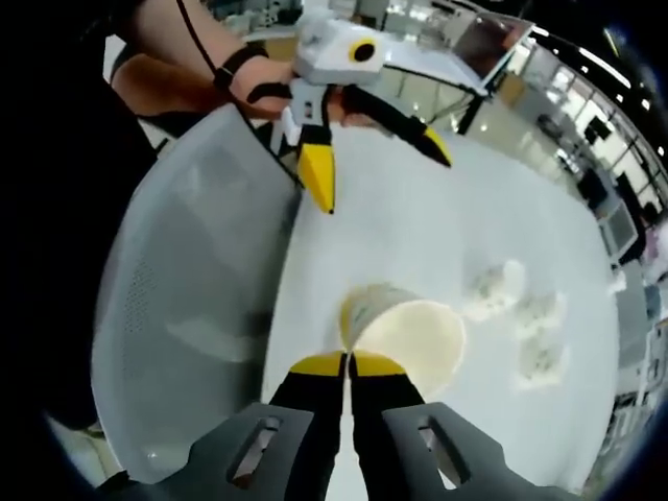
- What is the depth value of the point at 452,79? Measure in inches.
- 12.6 inches or so.
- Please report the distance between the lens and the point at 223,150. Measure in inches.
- I'd estimate 7.6 inches.
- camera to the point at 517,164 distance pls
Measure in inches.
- Its depth is about 18.5 inches.
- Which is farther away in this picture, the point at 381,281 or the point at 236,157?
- The point at 381,281 is the more distant one.
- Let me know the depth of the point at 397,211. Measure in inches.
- Its depth is about 12.8 inches.
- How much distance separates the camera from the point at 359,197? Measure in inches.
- The depth is 12.9 inches.
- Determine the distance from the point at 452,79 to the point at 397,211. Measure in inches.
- roughly 13.4 inches
